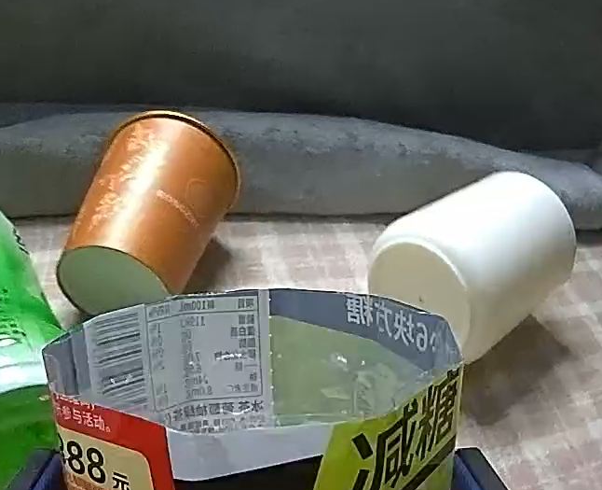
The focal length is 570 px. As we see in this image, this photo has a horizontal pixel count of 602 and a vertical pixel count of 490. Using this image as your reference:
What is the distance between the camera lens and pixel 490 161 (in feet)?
1.136

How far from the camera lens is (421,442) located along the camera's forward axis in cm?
8.0

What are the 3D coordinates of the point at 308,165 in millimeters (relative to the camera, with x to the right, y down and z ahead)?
(5, -45, 321)

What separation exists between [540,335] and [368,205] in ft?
0.410

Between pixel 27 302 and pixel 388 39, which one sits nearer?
pixel 27 302

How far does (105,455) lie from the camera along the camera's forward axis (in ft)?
0.238

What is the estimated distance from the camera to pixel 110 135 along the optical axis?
0.268 m

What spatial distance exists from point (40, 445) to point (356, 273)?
19.5cm

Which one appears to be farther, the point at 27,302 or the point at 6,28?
the point at 6,28

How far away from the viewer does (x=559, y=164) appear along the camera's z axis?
0.382 meters

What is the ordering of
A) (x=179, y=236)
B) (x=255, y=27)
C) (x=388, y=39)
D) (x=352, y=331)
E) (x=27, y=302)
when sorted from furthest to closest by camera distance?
(x=388, y=39)
(x=255, y=27)
(x=179, y=236)
(x=27, y=302)
(x=352, y=331)

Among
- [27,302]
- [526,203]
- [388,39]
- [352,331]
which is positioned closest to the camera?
[352,331]

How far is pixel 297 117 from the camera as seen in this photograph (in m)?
0.327

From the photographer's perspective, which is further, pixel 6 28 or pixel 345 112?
pixel 345 112

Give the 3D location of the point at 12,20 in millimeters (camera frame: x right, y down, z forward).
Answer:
(-149, -123, 260)

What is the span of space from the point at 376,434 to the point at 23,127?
0.267 meters

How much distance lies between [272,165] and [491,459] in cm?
18.8

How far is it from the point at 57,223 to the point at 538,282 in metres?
0.245

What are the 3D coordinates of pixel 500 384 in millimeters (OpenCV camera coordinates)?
(98, 65, 262)

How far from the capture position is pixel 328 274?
30.0cm

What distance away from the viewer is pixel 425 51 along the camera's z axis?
0.347 meters

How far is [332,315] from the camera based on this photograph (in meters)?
0.124

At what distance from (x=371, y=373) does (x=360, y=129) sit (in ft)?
0.769
